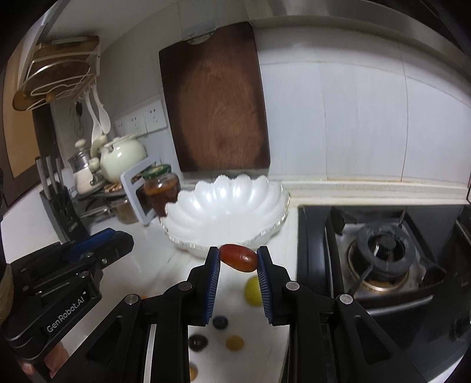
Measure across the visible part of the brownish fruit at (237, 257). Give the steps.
Real span ≈ 1.6 cm
Endpoints: (235, 268), (241, 245)
Span in the image = sqrt((241 - 235)^2 + (268 - 245)^2) = 24 px
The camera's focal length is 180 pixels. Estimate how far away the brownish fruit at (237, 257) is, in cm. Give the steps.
Distance from the camera = focal length * real span / span in the image = 180 * 1.6 / 24 = 12.0 cm
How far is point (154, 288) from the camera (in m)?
0.29
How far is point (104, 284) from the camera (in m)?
0.29
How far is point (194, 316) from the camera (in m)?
0.06
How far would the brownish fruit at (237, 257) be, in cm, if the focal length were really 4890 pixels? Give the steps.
Distance from the camera = focal length * real span / span in the image = 4890 * 1.6 / 24 = 326.0 cm
